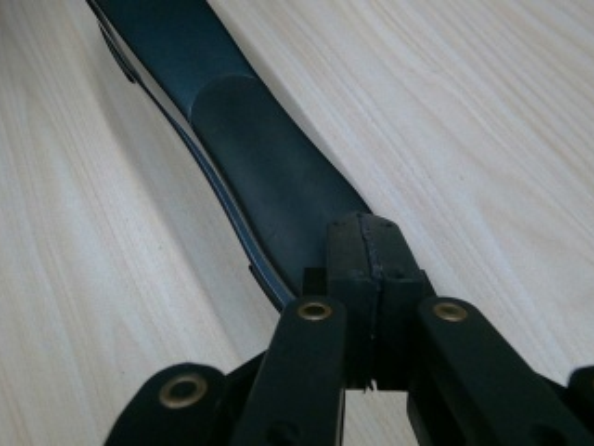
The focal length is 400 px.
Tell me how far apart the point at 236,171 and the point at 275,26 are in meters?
0.125

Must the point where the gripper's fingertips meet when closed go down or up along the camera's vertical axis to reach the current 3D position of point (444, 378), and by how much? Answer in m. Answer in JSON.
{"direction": "down", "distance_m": 0.017}

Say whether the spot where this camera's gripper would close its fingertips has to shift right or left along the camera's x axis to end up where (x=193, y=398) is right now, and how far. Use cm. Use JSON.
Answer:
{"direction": "left", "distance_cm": 3.1}

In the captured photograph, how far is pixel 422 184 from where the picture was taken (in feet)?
0.650

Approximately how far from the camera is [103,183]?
21.5 cm

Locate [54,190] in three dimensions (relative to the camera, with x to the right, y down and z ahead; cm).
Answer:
(-12.5, -1.7, 21.6)

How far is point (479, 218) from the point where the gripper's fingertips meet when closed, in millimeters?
107

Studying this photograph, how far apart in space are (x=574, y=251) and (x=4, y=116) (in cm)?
30.7

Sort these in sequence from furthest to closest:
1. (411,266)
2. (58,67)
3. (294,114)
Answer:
(58,67), (294,114), (411,266)

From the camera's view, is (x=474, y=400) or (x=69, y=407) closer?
(x=474, y=400)

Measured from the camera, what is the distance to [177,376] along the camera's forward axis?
0.203 feet

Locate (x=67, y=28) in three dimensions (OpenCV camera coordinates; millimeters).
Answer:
(-138, -118, 253)

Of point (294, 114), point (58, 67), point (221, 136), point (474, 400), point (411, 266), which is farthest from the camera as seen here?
point (58, 67)

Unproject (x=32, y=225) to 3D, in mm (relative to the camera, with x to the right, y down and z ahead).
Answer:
(-132, 1, 211)

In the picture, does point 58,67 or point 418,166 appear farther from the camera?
point 58,67

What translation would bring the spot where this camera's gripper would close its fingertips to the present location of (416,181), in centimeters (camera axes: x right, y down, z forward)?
(4.4, -2.7, 8.8)

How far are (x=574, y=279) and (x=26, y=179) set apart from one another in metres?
0.276

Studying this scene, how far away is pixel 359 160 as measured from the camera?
8.09 inches

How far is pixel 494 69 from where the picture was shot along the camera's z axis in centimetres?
21.6

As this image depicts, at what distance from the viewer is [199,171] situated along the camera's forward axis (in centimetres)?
21.2

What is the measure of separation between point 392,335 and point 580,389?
0.033 meters

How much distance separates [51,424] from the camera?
0.179 m

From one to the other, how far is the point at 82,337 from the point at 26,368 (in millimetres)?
27

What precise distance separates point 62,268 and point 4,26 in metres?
0.165

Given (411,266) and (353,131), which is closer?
(411,266)

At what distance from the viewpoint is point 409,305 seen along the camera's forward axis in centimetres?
7.8

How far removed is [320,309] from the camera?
74mm
